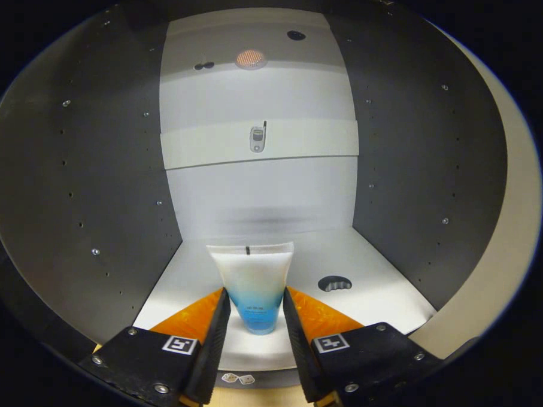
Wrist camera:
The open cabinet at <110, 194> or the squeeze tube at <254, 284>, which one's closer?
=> the squeeze tube
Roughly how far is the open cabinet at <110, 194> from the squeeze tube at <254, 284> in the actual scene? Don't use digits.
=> seven inches
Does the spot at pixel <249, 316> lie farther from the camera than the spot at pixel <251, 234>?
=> no
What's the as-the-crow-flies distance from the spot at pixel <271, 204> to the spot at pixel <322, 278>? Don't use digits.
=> six inches
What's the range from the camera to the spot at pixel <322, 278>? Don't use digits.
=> nine inches
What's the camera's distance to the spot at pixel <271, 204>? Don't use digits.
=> thirteen inches
